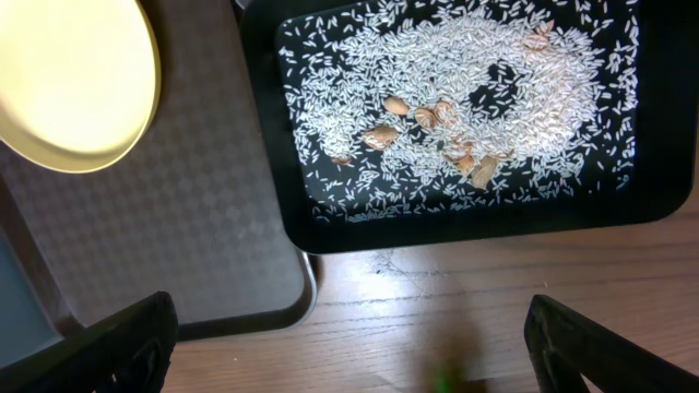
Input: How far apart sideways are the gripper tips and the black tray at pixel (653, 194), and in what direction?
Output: 218 millimetres right, approximately.
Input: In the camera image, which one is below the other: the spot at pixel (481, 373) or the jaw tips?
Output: The spot at pixel (481, 373) appears below the jaw tips in the camera image.
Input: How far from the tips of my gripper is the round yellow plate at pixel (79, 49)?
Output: 339 millimetres in a straight line.
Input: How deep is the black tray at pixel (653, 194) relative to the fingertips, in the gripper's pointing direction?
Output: It's 157 millimetres.
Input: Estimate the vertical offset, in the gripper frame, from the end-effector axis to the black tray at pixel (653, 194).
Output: You'd move 33 millimetres down.
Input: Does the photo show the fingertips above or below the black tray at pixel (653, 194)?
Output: In the photo, the fingertips are below the black tray at pixel (653, 194).
